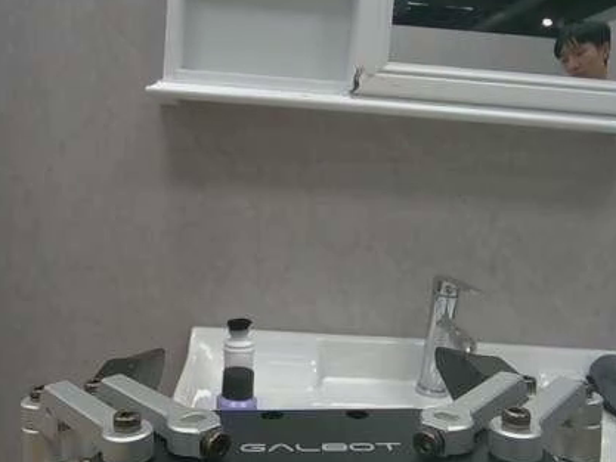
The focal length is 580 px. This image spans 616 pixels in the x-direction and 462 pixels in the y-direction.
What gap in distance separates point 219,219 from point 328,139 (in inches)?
8.73

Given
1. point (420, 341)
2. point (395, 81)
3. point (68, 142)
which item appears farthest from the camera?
point (420, 341)

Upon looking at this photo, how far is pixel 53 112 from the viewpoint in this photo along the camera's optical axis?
0.912 meters

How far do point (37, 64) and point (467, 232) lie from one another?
756 millimetres

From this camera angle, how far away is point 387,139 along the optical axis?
96.5 centimetres

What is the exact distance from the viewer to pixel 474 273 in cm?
100.5

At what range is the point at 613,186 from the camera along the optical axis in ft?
3.320

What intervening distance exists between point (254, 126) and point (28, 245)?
421 millimetres

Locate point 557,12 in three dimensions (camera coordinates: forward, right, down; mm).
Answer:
(892, 375, -329)

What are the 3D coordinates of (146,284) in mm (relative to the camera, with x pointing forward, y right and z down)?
(955, -268, 89)

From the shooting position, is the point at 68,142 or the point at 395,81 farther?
the point at 68,142

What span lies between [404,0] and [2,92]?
0.643 metres

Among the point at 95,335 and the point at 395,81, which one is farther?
the point at 95,335

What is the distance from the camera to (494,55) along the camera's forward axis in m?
0.892

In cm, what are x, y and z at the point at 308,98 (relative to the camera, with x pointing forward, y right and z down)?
(82.7, -0.1, -18.9)

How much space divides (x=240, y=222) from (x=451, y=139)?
37.4cm

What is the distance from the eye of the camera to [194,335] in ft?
3.091

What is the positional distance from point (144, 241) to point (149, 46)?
31.5 centimetres

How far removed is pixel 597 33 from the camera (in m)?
0.901

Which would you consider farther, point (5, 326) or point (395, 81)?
point (5, 326)

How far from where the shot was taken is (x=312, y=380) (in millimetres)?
930

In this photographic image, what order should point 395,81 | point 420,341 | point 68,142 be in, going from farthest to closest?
point 420,341
point 68,142
point 395,81

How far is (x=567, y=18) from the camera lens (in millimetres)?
895
